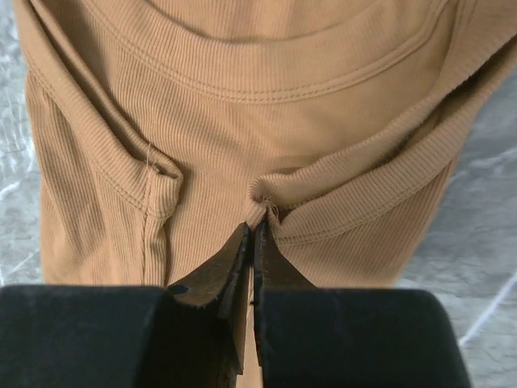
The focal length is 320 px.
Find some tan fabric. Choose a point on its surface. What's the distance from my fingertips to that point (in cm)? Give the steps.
Where the fingertips would meet: at (253, 232), depth: about 14.9 cm
Tan fabric: at (189, 119), depth: about 14.8 cm
Ahead = object depth - fingertip depth = 14.8 - 14.9 = -0.1 cm
Right of the fingertips: about -3.0 cm
Down from the fingertips: about -5.3 cm
Total distance = sqrt(ahead^2 + right^2 + down^2) = sqrt((-0.1)^2 + (-3.0)^2 + (-5.3)^2) = 6.1 cm
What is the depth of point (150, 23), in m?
0.137
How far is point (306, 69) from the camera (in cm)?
12.9
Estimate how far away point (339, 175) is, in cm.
13.5
